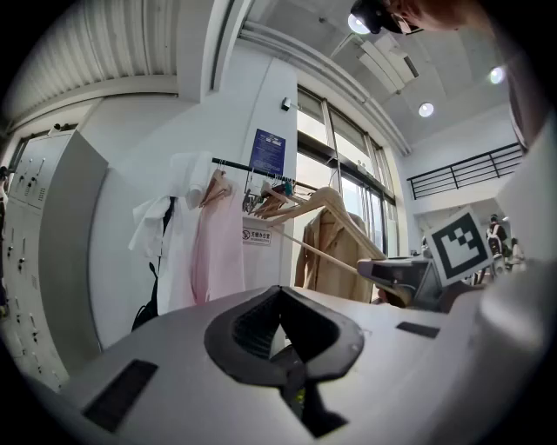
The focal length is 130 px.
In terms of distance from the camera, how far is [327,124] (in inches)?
86.08

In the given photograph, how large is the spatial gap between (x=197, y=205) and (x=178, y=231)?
143 mm

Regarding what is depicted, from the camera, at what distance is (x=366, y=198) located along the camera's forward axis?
2.328 metres

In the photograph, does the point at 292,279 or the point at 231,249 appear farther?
the point at 292,279

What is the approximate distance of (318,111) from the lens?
2.337 m

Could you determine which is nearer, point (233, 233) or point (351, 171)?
point (233, 233)

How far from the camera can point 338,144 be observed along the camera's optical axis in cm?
222.4

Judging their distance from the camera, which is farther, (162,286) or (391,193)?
(391,193)

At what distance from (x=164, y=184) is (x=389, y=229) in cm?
394.5

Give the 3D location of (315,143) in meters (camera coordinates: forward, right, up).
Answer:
(1.787, 0.558, 1.192)

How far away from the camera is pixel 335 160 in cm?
193.0

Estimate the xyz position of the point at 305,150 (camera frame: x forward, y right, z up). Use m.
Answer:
(1.782, 0.388, 1.055)

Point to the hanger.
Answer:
[326, 252]

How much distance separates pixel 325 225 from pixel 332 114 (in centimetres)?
329.1

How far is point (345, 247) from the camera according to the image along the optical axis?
0.710 metres

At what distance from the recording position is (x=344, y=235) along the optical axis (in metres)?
0.736

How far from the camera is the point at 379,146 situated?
3325 millimetres

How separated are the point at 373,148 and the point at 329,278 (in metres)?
4.352
